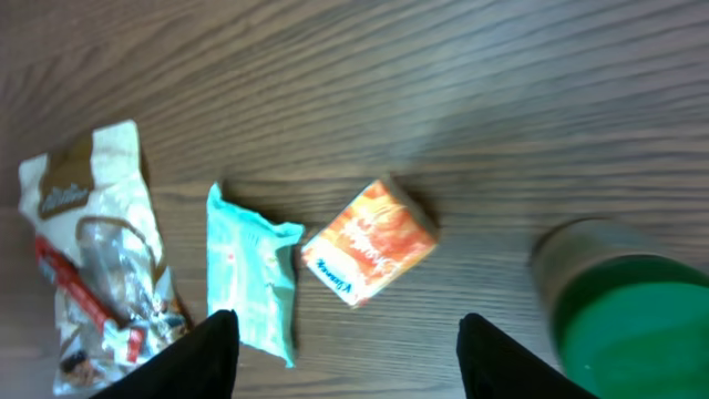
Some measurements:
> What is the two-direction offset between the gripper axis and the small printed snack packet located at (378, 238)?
Shift 1.6 cm right and 4.0 cm down.
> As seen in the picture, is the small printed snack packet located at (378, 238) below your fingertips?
No.
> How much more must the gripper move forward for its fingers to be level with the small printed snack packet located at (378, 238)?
I'd say 11.4 cm.
